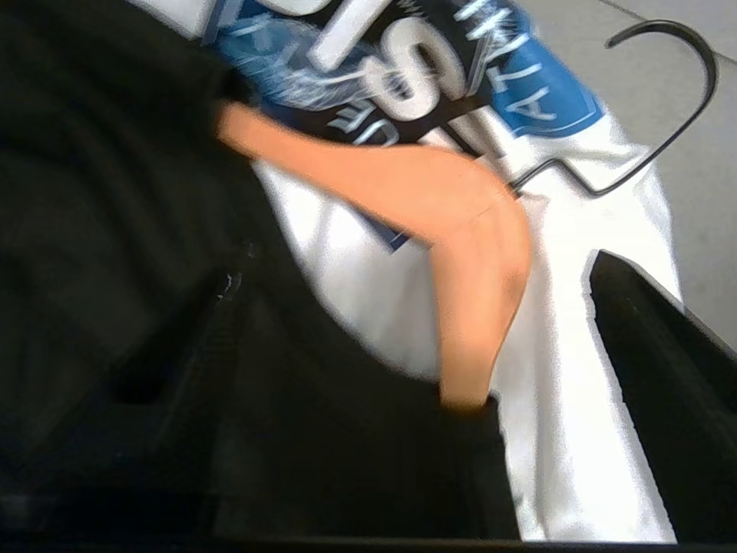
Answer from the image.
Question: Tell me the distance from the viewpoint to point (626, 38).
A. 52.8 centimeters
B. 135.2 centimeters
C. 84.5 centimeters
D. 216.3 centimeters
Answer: A. 52.8 centimeters

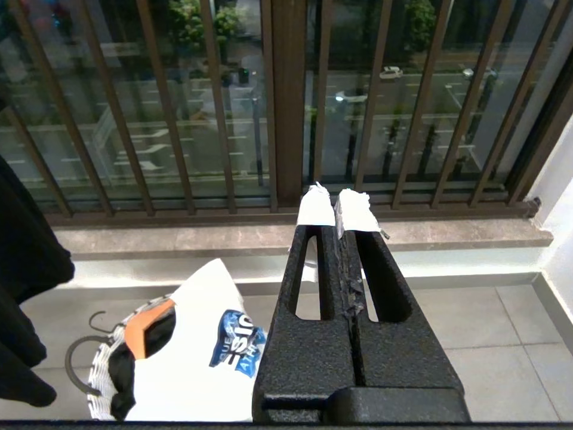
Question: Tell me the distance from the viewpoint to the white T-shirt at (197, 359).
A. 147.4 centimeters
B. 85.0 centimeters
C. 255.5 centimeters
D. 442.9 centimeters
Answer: B. 85.0 centimeters

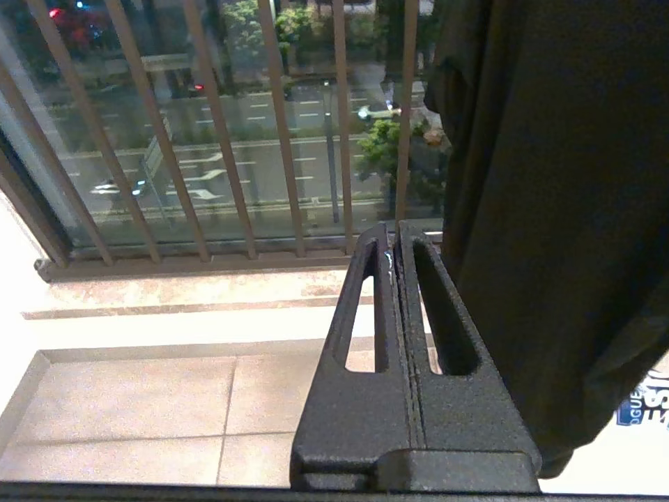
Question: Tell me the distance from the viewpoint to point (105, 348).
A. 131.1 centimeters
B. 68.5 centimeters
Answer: A. 131.1 centimeters

